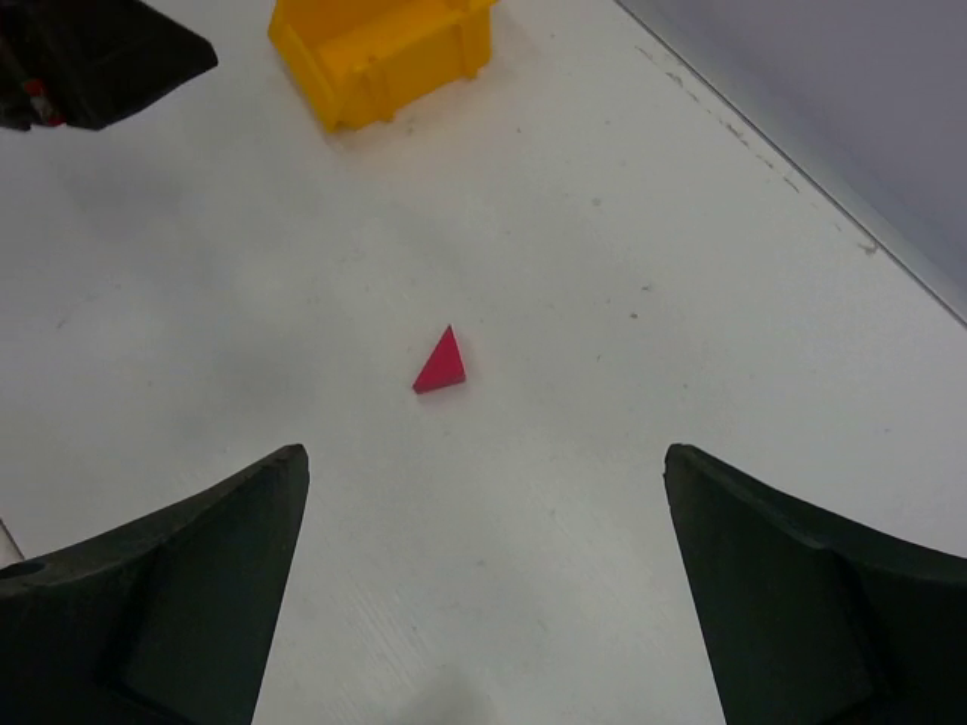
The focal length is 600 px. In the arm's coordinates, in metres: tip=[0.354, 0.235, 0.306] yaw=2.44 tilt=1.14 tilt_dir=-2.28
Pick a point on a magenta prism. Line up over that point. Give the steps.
Magenta prism: pixel (440, 364)
Where the gripper would land: (487, 501)
Error right in the picture ≈ -0.036 m
Error up in the picture ≈ 0.100 m
Picture right, in the arm's axes = (cos(yaw), sin(yaw)) = (cos(2.44), sin(2.44)) = (-0.764, 0.645)
Picture up, in the arm's axes = (-sin(yaw), cos(yaw)) = (-0.645, -0.764)
Move = error right × picture right + error up × picture up = -0.036 × (-0.764, 0.645) + 0.100 × (-0.645, -0.764) = (-0.037, -0.100) m
Goal = tip + move = (0.354, 0.235) + (-0.037, -0.100) = (0.317, 0.135) m
Length of the move = √((-0.037)² + (-0.100)²) = 0.107 m
Lined up already (within 0.02 m)? 0.107 ≥ 0.02, so no
